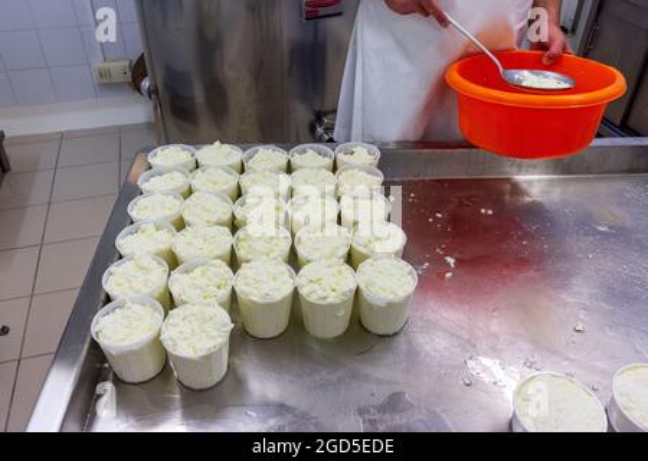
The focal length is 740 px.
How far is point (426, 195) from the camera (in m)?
1.638
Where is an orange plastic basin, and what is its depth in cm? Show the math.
Pixel: (530, 108)
Endpoints: (460, 105), (619, 97)
Span in the image = √((619 − 460)² + (105 − 97)²) = 159 px
True span ≈ 30.5 cm
Distance = focal length × true span / span in the image = 740 × 30.5 / 159 = 141.9 cm
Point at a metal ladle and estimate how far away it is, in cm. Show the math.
Pixel: (522, 74)
Endpoints: (445, 15), (570, 88)
Span in the image = √((570 − 445)² + (88 − 15)²) = 145 px
True span ≈ 29.5 cm
Distance = focal length × true span / span in the image = 740 × 29.5 / 145 = 150.6 cm
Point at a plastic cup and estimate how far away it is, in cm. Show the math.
Pixel: (137, 352)
Endpoints: (120, 300), (144, 381)
Span in the image = √((144 − 120)² + (381 − 300)²) = 84 px
True span ≈ 13.7 cm
Distance = focal length × true span / span in the image = 740 × 13.7 / 84 = 120.7 cm
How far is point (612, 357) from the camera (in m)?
1.274
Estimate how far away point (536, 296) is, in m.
1.390
